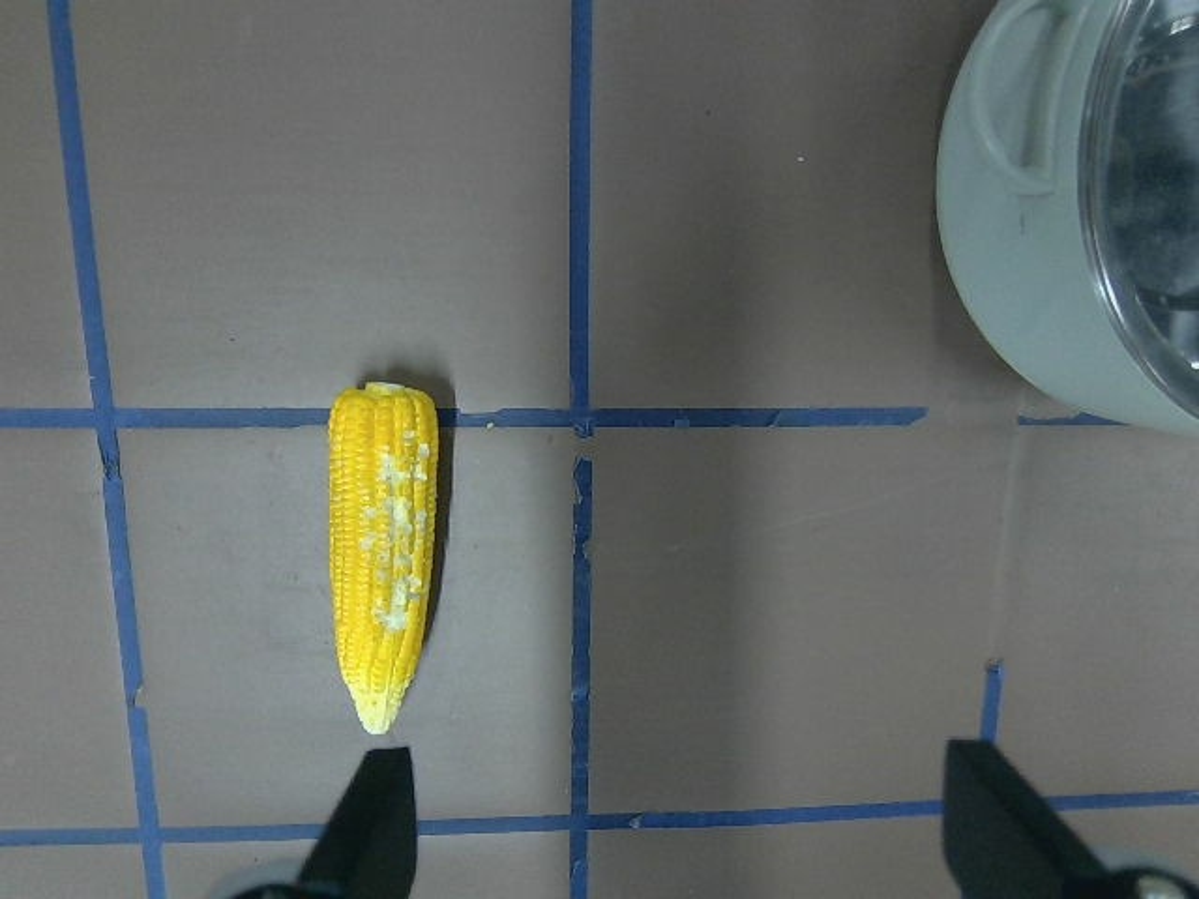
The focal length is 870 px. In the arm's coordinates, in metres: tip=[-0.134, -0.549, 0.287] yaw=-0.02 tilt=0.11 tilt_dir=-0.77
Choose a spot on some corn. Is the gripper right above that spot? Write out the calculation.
Corn: pixel (384, 422)
Spot straight below the gripper: (586, 456)
Error right in the picture ≈ -0.095 m
Error up in the picture ≈ 0.027 m
Picture right, in the arm's axes = (cos(yaw), sin(yaw)) = (cos(-0.02), sin(-0.02)) = (1.000, -0.020)
Picture up, in the arm's axes = (-sin(yaw), cos(yaw)) = (0.020, 1.000)
Move = error right × picture right + error up × picture up = -0.095 × (1.000, -0.020) + 0.027 × (0.020, 1.000) = (-0.094, 0.029) m
Goal = tip + move = (-0.134, -0.549) + (-0.094, 0.029) = (-0.228, -0.520) m
Distance to move = √((-0.094)² + 0.029²) = 0.098 m
Lined up (within 0.02 m)? 0.098 ≥ 0.02, so no
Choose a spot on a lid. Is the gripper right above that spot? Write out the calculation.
Lid: pixel (1143, 304)
Spot straight below the gripper: (586, 456)
Error right in the picture ≈ 0.219 m
Error up in the picture ≈ 0.076 m
Picture right, in the arm's axes = (cos(yaw), sin(yaw)) = (cos(-0.02), sin(-0.02)) = (1.000, -0.020)
Picture up, in the arm's axes = (-sin(yaw), cos(yaw)) = (0.020, 1.000)
Move = error right × picture right + error up × picture up = 0.219 × (1.000, -0.020) + 0.076 × (0.020, 1.000) = (0.221, 0.072) m
Goal = tip + move = (-0.134, -0.549) + (0.221, 0.072) = (0.087, -0.477) m
Distance to move = √(0.221² + 0.072²) = 0.232 m
Lined up (within 0.02 m)? 0.232 ≥ 0.02, so no
